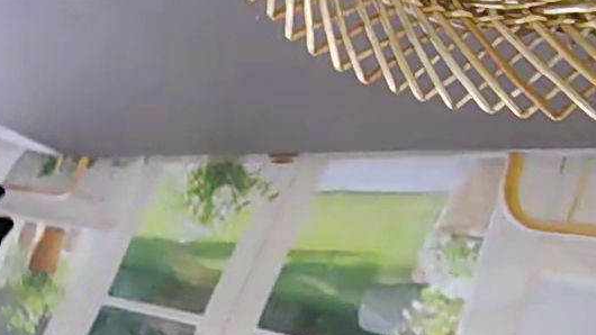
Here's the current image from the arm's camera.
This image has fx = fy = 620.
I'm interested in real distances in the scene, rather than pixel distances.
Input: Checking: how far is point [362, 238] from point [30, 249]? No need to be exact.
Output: Looks like 580 millimetres.
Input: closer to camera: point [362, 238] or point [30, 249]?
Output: Point [362, 238] is in front.
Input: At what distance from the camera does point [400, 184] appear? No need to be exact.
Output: 629 millimetres, roughly.
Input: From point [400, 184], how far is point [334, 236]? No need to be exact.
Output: Somewhere around 84 millimetres.
